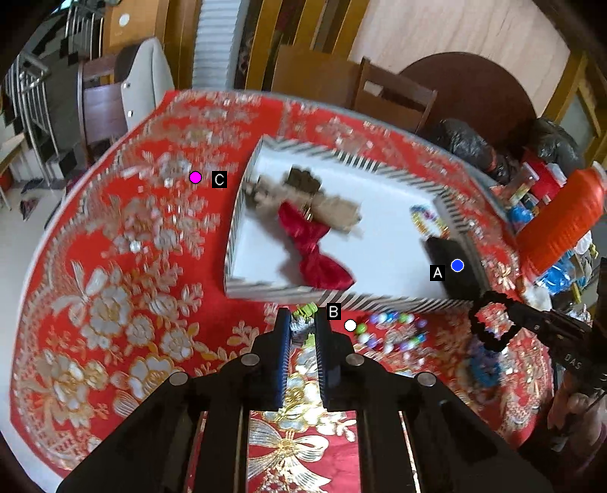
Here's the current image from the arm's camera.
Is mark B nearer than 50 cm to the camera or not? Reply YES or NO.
YES.
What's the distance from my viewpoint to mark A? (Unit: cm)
Approx. 25.5 cm.
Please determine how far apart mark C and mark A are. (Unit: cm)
Approx. 36.1 cm.
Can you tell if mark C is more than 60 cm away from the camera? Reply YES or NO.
NO.
